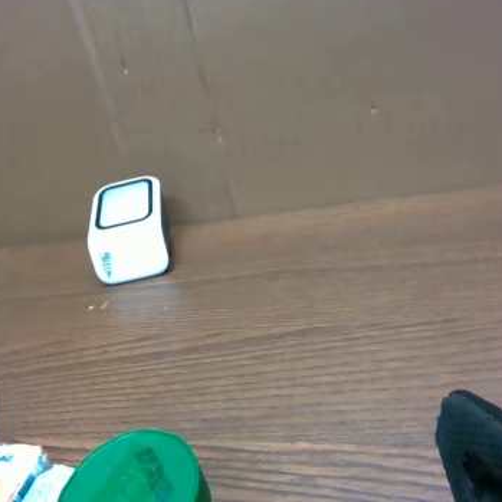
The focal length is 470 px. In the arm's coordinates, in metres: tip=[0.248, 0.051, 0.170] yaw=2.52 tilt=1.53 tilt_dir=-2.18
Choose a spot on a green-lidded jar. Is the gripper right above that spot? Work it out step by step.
Green-lidded jar: at (140, 468)
Where the gripper would land: below the picture
Gap right in the picture ≈ -0.057 m
Gap up in the picture ≈ 0.066 m
Picture right, in the arm's axes = (cos(yaw), sin(yaw)) = (cos(2.52), sin(2.52)) = (-0.813, 0.582)
Picture up, in the arm's axes = (-sin(yaw), cos(yaw)) = (-0.582, -0.813)
Move = gap right · picture right + gap up · picture up = -0.057 · (-0.813, 0.582) + 0.066 · (-0.582, -0.813) = (0.008, -0.087) m
Goal = tip + move = (0.248, 0.051) + (0.008, -0.087) = (0.256, -0.036) m
Length of the move = √(0.008² + (-0.087)²) = 0.087 m
Lined up (within 0.02 m)? 0.087 ≥ 0.02, so no
